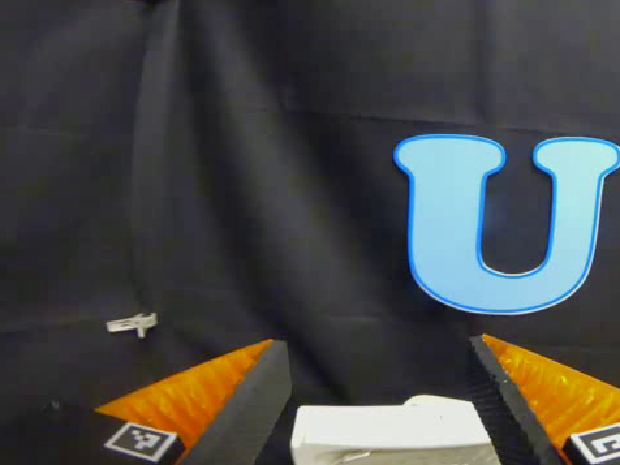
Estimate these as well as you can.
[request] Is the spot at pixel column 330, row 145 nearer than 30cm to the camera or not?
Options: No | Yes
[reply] No
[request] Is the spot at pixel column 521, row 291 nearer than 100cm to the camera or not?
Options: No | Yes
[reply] Yes
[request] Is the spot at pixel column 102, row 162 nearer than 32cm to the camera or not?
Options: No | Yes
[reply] No
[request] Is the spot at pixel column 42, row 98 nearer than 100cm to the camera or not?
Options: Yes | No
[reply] Yes
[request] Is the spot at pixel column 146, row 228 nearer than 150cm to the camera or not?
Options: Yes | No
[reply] Yes
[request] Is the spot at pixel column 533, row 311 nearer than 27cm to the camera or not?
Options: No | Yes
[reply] No
